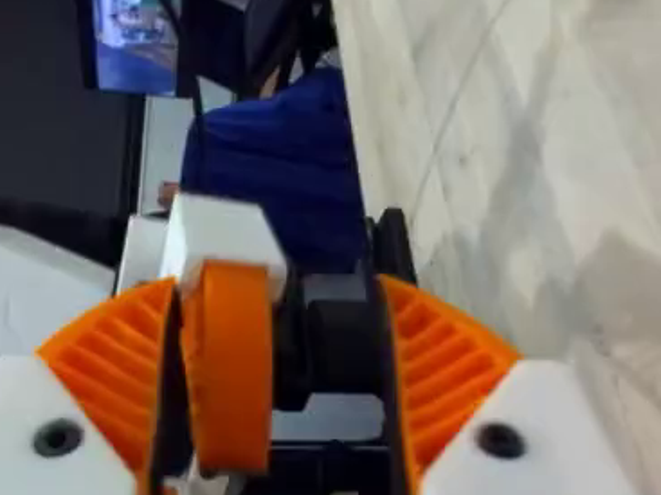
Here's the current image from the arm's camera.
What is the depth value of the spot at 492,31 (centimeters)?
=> 38.5
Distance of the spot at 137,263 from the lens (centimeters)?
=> 24.3
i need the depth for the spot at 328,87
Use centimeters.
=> 159.9
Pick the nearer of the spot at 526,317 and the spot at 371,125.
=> spot at 526,317
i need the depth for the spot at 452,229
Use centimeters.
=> 41.3
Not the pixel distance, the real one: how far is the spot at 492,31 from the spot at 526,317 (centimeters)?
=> 16.6
